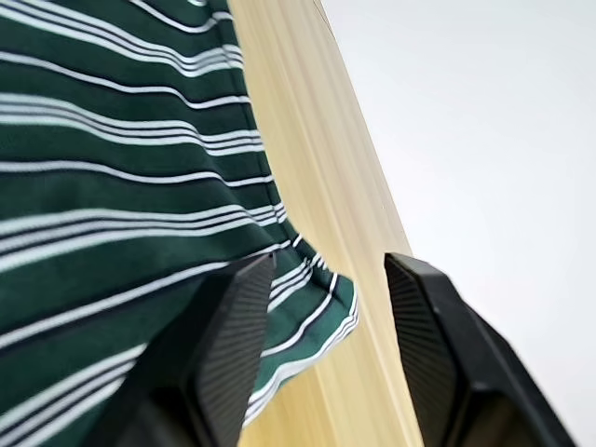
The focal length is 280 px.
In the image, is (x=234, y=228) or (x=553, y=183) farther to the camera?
(x=553, y=183)

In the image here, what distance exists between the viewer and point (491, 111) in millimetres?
507

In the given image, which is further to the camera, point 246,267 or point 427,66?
point 427,66

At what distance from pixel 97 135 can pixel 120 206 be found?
0.036 metres

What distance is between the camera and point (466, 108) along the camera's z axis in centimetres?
52.4

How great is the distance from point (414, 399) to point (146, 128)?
0.171 meters

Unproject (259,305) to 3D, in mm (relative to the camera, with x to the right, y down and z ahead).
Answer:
(-14, 21, 88)

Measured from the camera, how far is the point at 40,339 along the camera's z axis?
0.322 ft

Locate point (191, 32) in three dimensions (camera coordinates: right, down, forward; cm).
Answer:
(-7.8, -14.4, 19.7)

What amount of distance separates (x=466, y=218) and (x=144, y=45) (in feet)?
1.815

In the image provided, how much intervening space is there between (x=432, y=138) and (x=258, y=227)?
49.9 centimetres

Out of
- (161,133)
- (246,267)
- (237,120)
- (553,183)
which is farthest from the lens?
(553,183)

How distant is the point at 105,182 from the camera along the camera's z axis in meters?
0.128

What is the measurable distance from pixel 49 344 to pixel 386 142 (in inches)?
23.84

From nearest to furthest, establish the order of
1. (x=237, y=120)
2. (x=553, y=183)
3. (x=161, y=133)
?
(x=161, y=133)
(x=237, y=120)
(x=553, y=183)

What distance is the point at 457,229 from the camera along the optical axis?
1.787 ft

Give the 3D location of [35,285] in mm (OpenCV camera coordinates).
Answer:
(-96, 17, 101)

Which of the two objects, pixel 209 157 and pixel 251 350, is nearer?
pixel 251 350

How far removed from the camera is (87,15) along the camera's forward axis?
13.9 cm

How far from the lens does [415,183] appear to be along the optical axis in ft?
1.879

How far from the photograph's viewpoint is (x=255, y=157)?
21.7 centimetres

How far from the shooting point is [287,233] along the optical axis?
0.217 meters

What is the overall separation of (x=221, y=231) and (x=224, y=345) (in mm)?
106
